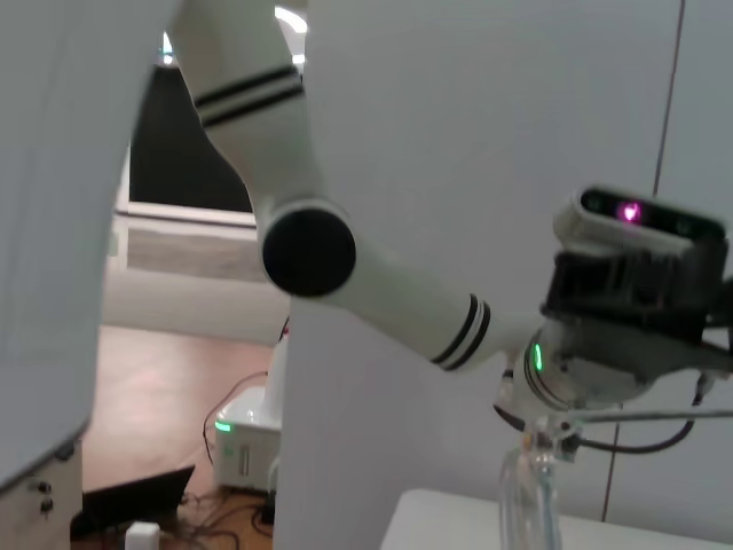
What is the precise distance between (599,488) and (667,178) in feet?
1.128

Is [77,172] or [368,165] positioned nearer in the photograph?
[77,172]

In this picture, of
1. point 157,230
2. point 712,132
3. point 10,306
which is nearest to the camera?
point 10,306

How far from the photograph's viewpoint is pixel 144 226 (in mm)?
4632

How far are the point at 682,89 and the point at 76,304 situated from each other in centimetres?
60.8

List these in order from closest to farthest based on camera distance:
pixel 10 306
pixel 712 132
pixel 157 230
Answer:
pixel 10 306
pixel 712 132
pixel 157 230

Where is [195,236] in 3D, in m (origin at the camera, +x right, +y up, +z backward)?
(-1.171, 0.269, -4.540)

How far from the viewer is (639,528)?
29.71 inches

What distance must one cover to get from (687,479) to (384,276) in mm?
514

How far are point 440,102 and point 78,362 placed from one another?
0.514m

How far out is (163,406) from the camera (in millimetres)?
2379

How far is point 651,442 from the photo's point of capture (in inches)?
29.95

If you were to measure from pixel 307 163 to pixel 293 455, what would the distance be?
1.598 feet

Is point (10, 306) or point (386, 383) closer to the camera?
point (10, 306)

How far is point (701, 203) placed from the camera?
69.7 centimetres

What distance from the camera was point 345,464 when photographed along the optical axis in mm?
821

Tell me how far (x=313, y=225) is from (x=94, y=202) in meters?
0.151

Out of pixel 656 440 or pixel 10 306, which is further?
pixel 656 440

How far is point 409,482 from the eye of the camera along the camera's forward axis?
31.77 inches

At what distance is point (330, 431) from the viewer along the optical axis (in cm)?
81.7

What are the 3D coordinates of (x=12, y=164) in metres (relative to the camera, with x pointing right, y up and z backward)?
(-0.123, 0.038, -0.237)

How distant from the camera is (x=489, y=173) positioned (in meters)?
0.728

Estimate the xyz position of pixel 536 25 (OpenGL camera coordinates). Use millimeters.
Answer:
(162, 252, -698)
